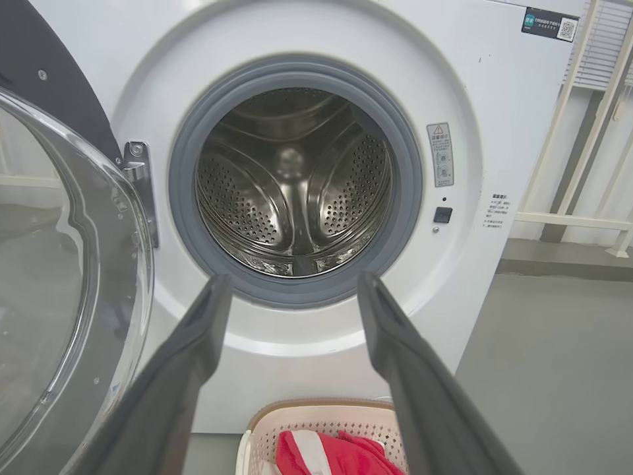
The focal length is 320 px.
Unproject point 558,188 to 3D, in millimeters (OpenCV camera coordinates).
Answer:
(1050, -212, 1452)

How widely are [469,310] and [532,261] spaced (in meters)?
1.184

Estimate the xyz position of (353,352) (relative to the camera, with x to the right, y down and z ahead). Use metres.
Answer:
(0.058, 0.183, 0.505)

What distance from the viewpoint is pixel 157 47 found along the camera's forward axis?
340mm

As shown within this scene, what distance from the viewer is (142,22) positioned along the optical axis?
33.2cm

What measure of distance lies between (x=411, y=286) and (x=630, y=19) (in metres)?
1.440

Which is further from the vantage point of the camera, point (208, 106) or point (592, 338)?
point (592, 338)

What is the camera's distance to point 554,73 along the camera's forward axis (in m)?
0.343

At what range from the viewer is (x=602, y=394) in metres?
0.893

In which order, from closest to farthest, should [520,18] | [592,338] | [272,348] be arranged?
[520,18] < [272,348] < [592,338]

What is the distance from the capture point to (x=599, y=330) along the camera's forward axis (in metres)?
1.215

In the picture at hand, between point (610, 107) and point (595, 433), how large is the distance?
1.214 metres

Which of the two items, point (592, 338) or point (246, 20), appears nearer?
point (246, 20)

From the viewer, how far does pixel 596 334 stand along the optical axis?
118.5 cm

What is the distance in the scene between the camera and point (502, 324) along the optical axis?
3.723ft

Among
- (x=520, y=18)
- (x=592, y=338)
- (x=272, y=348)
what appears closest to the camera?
(x=520, y=18)

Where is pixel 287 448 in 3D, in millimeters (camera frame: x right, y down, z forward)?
(-47, 344, 501)

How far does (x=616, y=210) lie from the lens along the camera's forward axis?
4.788 ft

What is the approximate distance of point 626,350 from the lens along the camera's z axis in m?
1.123

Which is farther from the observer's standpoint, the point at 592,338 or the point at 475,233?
the point at 592,338

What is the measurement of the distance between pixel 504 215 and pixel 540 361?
2.691 ft

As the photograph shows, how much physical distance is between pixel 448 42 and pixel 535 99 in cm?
11.3

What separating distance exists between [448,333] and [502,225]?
17.5cm
